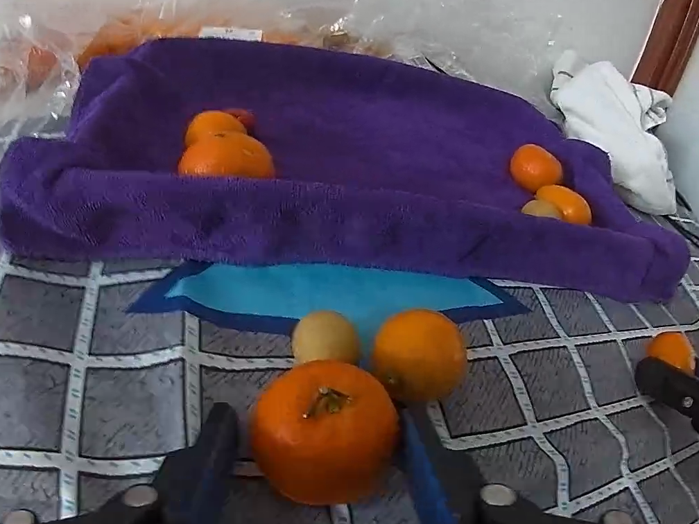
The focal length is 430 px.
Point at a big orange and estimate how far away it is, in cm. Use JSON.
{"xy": [322, 423], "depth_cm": 10.2}
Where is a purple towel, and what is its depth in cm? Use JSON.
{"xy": [392, 157], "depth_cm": 25.6}
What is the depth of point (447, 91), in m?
0.321
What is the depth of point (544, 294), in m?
0.203
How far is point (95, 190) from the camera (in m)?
0.139
